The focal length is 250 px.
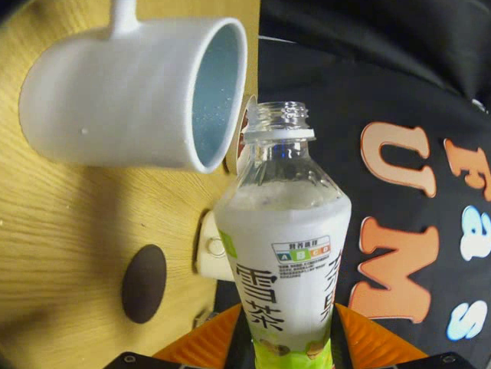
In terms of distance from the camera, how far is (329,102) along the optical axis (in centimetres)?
65.0

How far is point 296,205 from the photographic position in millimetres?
79

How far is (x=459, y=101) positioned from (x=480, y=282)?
78.8 cm

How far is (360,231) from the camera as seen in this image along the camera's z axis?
554 millimetres

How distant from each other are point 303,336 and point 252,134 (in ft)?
0.348

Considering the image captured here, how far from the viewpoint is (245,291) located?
0.097m

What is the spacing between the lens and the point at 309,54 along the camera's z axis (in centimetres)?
70.1

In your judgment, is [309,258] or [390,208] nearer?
[309,258]

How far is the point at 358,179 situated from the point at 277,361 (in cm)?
56.9

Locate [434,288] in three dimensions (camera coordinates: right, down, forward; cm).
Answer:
(51.6, 33.0, 49.4)

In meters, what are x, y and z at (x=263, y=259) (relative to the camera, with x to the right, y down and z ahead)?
(0.006, 0.030, 0.083)

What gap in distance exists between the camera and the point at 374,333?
3.40 inches

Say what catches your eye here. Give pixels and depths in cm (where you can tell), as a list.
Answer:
- booth wall (409, 69)
- dark round coaster (144, 283)
- wooden table (26, 239)
- bottle (286, 254): 8.0 cm
- white cup (132, 97)

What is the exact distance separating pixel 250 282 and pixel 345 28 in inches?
33.73

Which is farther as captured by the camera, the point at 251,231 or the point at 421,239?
the point at 421,239

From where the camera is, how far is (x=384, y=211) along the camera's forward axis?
0.563 m

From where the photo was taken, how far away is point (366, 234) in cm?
55.0

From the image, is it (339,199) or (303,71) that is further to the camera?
(303,71)
